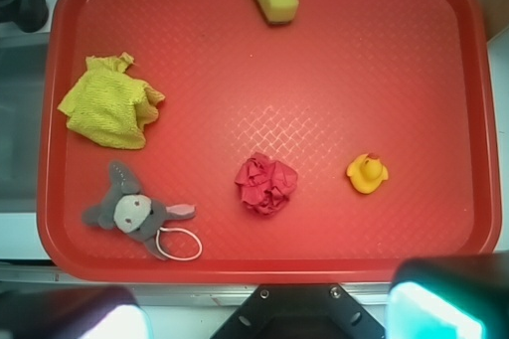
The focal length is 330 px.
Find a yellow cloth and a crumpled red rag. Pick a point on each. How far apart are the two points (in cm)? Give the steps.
Yellow cloth: pixel (110, 108), depth ~ 25.6 cm
Crumpled red rag: pixel (265, 184), depth ~ 25.8 cm
Offset in the image plane ~ 13.7 cm
Depth offset = 25.8 - 25.6 = 0.2 cm
Total distance = sqrt(offset in the image plane**2 + depth offset**2) = sqrt(13.7**2 + 0.2**2) = 13.7 cm
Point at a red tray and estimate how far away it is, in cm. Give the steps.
Pixel: (368, 68)
Opposite edges: (43, 120), (493, 120)
Span in the image = 493 - 43 = 450 px
Real span ~ 40.9 cm
Depth = focal length * real span / span in the image = 330 * 40.9 / 450 = 30.0 cm
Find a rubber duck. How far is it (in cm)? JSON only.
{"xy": [367, 173], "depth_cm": 28.6}
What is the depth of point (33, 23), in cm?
30.5
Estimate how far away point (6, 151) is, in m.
0.322
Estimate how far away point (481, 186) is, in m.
0.293
